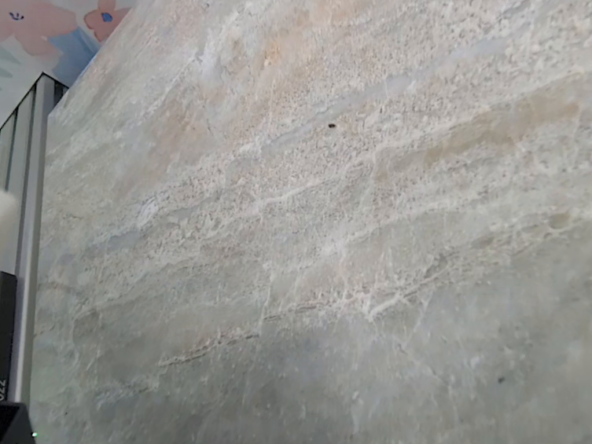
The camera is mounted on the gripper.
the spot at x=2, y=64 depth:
49.6 cm
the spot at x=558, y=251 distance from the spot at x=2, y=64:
50.7 cm
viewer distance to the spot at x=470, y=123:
15.3 cm
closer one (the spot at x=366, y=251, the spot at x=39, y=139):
the spot at x=366, y=251
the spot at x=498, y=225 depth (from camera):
13.4 cm
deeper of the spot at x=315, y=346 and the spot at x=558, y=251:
the spot at x=315, y=346
